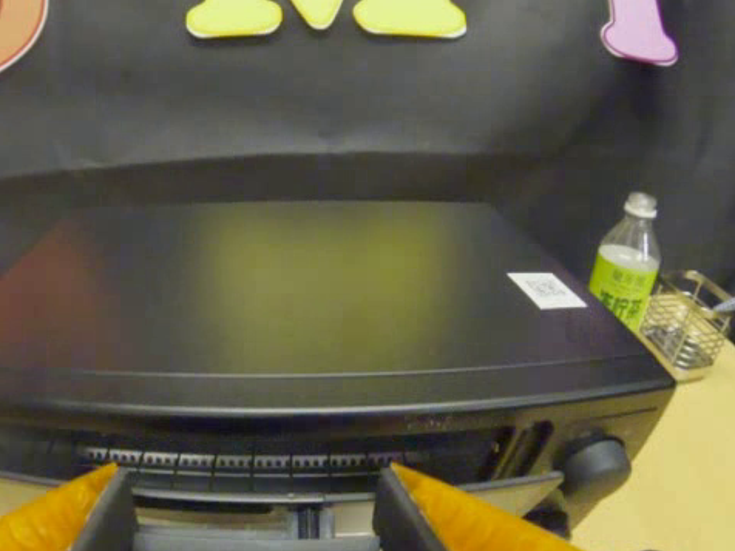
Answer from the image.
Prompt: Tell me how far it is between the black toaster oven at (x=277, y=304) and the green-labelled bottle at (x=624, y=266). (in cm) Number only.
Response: 32.2

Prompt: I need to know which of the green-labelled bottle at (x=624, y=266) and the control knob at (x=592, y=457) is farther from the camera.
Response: green-labelled bottle

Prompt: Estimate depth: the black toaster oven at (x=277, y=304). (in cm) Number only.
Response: 20.8

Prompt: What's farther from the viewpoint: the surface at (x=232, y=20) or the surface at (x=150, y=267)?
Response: surface at (x=232, y=20)

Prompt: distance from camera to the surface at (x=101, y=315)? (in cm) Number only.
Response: 18.9

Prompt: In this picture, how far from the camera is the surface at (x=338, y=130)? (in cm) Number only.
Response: 55.6

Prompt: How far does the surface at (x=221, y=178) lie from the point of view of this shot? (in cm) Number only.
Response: 53.9

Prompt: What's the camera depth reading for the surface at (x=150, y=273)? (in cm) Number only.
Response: 22.6

